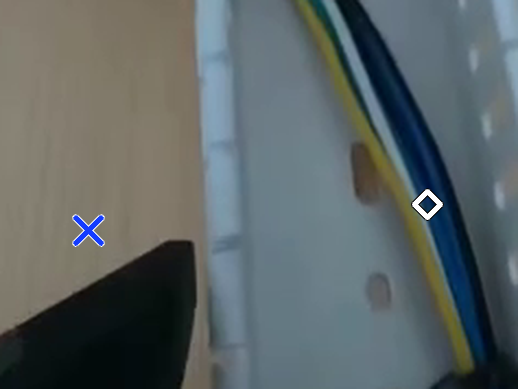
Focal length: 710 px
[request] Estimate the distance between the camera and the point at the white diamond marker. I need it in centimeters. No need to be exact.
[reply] 13 cm.
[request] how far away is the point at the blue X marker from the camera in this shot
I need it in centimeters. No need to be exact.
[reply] 15 cm.
